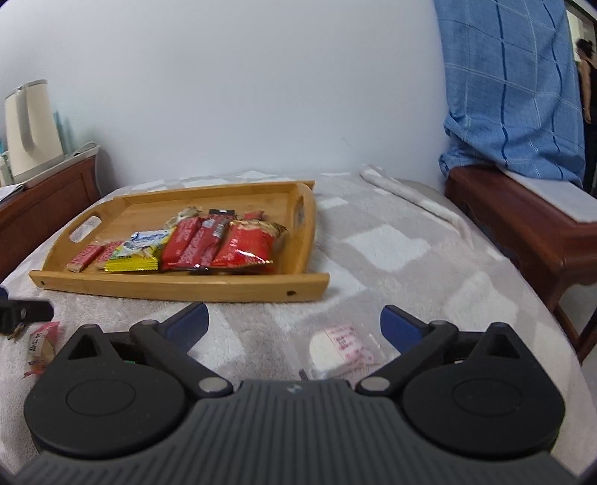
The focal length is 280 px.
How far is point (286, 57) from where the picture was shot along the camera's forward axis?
1.761ft

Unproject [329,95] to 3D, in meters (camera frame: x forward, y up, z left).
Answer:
(0.578, 0.328, -0.076)

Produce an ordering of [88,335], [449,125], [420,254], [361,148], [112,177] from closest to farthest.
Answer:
1. [88,335]
2. [420,254]
3. [449,125]
4. [361,148]
5. [112,177]

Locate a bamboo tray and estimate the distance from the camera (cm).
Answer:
[179, 289], 23.2 cm

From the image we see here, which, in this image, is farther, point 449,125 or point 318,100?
point 318,100

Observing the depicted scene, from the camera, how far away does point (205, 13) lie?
0.478m

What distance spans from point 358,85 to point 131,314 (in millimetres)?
616

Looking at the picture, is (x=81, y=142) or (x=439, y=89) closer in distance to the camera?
(x=439, y=89)

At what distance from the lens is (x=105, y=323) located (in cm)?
21.7

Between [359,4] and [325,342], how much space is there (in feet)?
2.185

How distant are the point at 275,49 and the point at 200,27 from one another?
7.92 inches

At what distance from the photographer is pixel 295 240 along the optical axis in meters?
0.283

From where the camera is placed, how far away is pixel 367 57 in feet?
1.702

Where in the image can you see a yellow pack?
[138, 254]

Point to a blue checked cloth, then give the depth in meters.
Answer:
(511,86), 0.417 meters

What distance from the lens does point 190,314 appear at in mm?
107

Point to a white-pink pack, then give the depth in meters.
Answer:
(341, 349), 0.177 meters

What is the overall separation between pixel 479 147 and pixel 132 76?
86.6cm

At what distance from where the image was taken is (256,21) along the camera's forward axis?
491 millimetres

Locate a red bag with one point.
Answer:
[248, 243]

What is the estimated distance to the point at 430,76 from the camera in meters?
0.518

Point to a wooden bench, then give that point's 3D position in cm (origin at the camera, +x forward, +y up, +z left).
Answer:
(530,231), at (28.9, 0.9, -33.0)

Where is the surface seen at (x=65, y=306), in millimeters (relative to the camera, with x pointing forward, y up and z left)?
(232, -78, 266)
